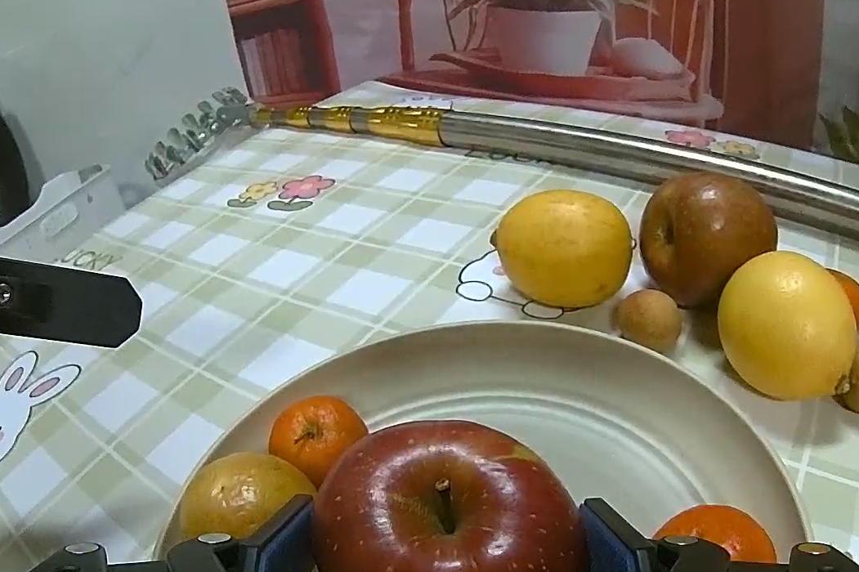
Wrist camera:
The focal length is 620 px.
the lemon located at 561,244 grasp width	0.061 m
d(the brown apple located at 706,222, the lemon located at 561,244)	0.065 m
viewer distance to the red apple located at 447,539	0.115 m
